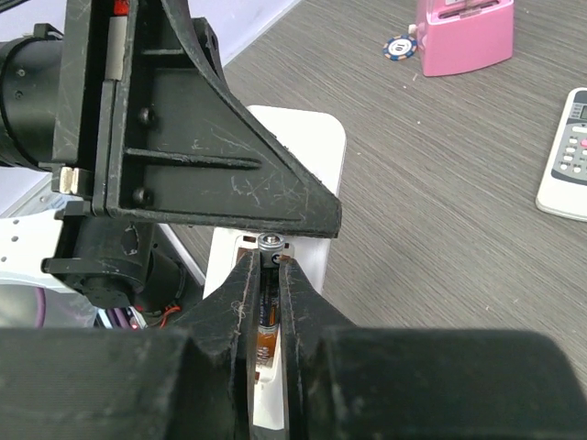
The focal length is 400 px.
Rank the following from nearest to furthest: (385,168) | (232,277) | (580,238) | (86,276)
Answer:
(232,277)
(86,276)
(580,238)
(385,168)

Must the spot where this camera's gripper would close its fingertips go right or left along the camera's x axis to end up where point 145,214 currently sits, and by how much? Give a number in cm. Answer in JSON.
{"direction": "left", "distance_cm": 4.4}

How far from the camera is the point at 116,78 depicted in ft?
0.470

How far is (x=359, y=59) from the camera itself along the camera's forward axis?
51.2 centimetres

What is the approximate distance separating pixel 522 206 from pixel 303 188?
30.3 cm

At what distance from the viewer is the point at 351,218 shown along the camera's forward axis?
41.4cm

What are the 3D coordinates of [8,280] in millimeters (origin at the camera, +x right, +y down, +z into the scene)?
(-248, 53, 332)

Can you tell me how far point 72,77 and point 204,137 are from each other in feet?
0.164

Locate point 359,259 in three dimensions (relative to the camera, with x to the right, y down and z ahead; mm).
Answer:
(64, 39, 392)

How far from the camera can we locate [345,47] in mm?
530

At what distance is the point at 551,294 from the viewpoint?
1.082 feet

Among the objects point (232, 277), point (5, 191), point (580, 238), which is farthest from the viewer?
point (5, 191)

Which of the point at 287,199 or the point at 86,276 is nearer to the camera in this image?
the point at 287,199

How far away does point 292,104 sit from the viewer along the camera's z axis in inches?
20.10

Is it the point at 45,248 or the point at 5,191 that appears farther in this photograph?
the point at 5,191

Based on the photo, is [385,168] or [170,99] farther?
[385,168]

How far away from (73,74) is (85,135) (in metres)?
0.021

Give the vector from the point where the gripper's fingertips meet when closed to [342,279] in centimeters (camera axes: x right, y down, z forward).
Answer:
(5.6, 4.0, 23.8)

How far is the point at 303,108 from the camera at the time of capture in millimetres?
502

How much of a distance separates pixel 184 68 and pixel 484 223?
317 mm

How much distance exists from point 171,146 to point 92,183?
3.1cm

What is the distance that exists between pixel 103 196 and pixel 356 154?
13.66 inches

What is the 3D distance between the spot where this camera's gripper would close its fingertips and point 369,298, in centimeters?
24.3

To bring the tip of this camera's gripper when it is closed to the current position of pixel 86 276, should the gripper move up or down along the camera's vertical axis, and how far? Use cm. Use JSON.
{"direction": "down", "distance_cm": 2.8}

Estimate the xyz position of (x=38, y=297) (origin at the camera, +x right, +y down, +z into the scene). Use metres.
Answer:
(-0.326, 0.099, 0.490)

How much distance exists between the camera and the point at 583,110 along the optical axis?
37.6 centimetres

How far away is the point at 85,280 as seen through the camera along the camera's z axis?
315mm
